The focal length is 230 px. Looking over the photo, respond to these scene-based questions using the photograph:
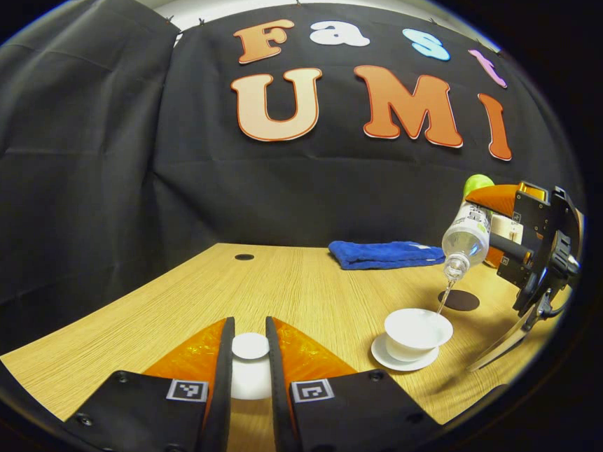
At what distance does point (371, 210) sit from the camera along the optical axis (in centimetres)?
71.9

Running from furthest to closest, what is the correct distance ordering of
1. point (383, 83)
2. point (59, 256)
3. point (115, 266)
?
point (383, 83) > point (115, 266) > point (59, 256)

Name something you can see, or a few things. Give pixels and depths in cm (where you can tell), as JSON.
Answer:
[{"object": "lid", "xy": [250, 348], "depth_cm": 10.3}, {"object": "tabletop", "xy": [288, 292], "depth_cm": 44.9}, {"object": "coaster", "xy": [459, 300]}, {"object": "open teacup", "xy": [417, 332]}, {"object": "folded towel", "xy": [385, 254], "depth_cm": 61.4}, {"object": "tilted water bottle", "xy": [466, 236]}]

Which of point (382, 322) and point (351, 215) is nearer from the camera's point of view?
point (382, 322)

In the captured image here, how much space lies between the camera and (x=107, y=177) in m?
0.460

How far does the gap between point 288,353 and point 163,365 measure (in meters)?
0.062

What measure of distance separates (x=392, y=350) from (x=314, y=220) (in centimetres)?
56.8

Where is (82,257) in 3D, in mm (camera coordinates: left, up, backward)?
(583, -105, -385)

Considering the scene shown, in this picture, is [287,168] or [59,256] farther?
[287,168]

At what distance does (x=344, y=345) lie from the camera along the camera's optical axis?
27.4cm

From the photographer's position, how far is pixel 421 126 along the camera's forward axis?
612 mm

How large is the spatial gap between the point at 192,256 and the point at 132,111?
0.684 m

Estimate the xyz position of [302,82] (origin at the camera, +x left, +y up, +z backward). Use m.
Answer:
(-0.040, 0.576, -0.650)

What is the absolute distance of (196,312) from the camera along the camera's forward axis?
0.319 metres

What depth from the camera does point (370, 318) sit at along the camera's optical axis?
35.0 centimetres

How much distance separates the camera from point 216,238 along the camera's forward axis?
0.809m

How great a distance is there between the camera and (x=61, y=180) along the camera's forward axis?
0.310 m

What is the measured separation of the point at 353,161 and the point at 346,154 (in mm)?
34
